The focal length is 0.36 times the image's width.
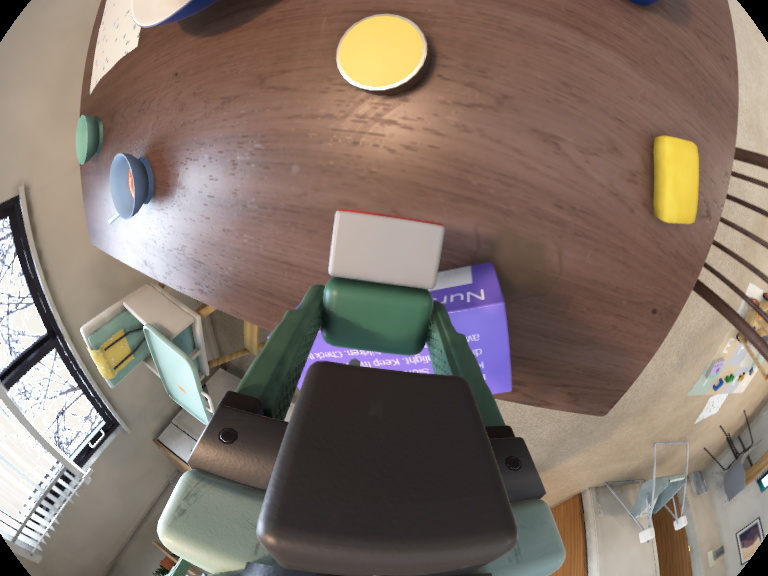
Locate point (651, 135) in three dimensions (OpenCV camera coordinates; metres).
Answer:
(0.272, -0.155, 0.151)

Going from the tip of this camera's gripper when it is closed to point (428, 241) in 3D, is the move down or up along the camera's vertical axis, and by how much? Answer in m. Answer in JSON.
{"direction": "up", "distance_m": 0.034}

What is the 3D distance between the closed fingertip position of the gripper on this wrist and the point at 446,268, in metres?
0.14

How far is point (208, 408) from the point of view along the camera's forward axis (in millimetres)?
733

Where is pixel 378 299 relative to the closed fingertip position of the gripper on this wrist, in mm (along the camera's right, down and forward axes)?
(2, -5, -30)

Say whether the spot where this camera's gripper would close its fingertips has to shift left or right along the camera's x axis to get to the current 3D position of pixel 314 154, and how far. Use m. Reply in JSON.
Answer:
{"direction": "left", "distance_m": 0.068}

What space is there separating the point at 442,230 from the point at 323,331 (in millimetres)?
81

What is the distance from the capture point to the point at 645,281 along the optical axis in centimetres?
21.8

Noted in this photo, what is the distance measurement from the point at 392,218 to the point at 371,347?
2.67 inches

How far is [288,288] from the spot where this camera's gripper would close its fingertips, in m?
0.21

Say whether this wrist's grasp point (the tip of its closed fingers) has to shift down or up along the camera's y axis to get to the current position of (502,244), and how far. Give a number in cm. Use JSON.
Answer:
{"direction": "up", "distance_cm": 5.4}

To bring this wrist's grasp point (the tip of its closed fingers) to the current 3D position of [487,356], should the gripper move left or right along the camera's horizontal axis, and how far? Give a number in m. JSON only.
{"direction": "right", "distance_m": 0.092}

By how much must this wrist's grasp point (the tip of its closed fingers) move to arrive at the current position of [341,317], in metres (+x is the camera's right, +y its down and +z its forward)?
(-0.017, 0.004, -0.029)

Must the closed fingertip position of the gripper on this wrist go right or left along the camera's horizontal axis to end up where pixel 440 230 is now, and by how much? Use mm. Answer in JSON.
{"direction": "right", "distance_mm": 33}

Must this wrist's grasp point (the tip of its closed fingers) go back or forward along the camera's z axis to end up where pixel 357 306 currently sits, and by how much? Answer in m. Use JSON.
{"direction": "back", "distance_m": 0.030}

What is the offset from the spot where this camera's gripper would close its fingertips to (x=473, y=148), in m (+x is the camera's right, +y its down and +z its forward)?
(0.086, -0.138, 0.051)

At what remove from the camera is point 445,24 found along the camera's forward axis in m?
0.17

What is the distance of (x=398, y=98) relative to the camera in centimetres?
21.3

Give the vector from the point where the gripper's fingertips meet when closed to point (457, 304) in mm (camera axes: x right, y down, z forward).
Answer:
(62, 2, 42)

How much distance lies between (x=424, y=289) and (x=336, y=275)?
4.7cm
